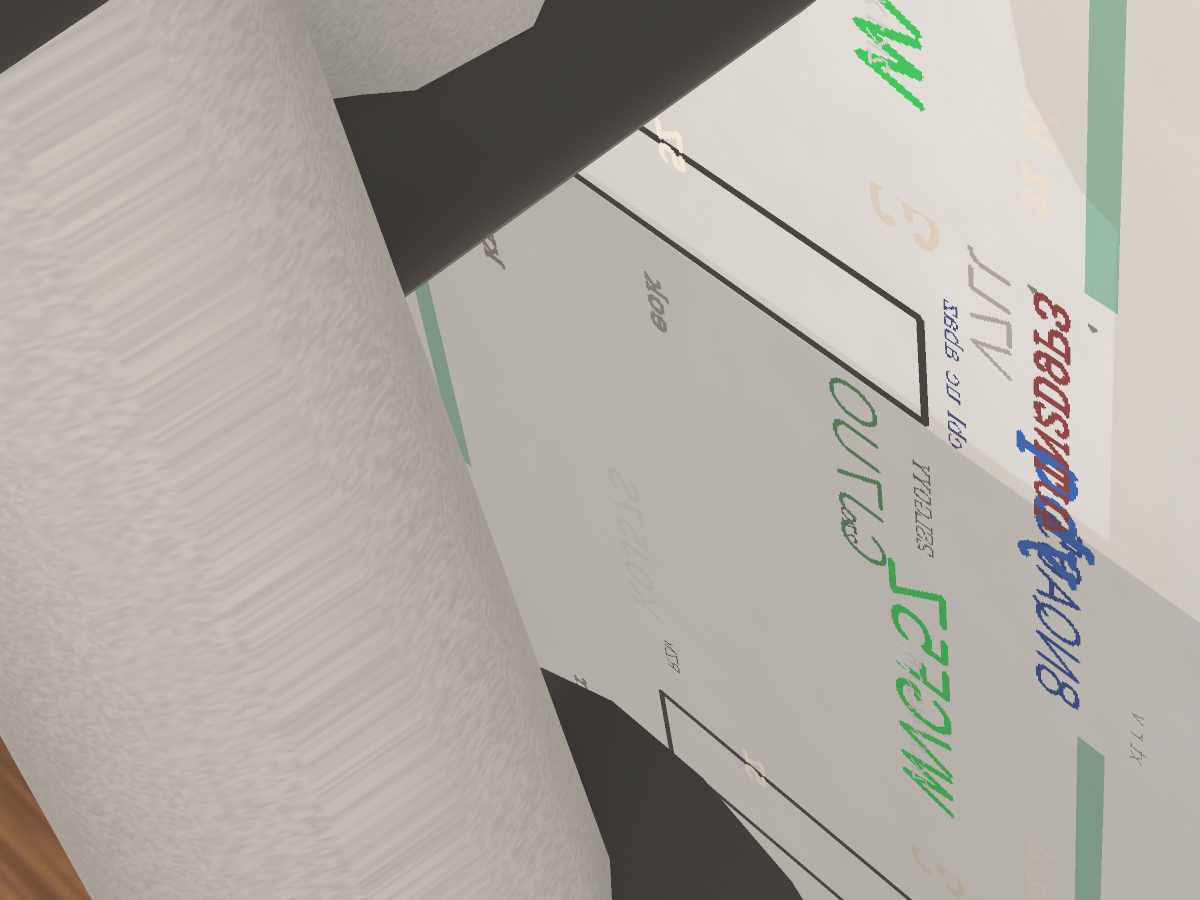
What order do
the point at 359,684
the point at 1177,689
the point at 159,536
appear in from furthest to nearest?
the point at 1177,689 > the point at 359,684 > the point at 159,536

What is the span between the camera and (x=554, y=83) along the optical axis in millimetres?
392

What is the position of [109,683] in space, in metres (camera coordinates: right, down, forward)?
(-0.055, 0.026, 0.323)

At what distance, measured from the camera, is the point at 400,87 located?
373mm

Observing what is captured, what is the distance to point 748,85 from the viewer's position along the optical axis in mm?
823

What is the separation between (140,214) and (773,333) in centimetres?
62.5

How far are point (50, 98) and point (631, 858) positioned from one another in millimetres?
166

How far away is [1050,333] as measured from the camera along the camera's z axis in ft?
2.54

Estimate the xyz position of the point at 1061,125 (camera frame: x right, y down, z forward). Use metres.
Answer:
(0.114, -0.080, 0.714)

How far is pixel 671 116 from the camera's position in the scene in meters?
0.87

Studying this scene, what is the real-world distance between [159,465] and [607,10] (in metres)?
0.12

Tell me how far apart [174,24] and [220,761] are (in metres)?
0.09

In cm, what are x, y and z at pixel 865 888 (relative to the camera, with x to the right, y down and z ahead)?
(10.4, 17.1, 112.5)

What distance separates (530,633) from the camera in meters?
1.26

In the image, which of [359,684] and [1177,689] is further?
[1177,689]

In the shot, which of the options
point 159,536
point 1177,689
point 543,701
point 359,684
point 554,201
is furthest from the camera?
point 554,201

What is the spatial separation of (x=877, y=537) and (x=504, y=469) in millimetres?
263

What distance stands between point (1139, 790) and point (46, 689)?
0.62 meters

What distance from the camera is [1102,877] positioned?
95.2 centimetres

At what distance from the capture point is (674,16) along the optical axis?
40.2 centimetres

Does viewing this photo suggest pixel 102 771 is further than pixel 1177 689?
No

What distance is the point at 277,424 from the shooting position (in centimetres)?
30.9
